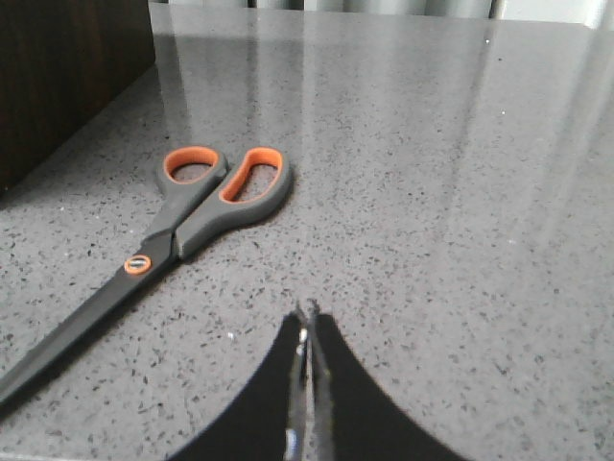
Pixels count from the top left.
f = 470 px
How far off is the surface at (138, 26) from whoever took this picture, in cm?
39.2 cm
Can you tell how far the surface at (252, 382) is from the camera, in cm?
8.3 cm
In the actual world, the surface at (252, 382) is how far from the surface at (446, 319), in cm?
12.4 cm
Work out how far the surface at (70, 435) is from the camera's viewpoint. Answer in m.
0.146 m
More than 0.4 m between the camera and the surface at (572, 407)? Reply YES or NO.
NO
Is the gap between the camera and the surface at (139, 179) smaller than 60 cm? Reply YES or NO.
YES
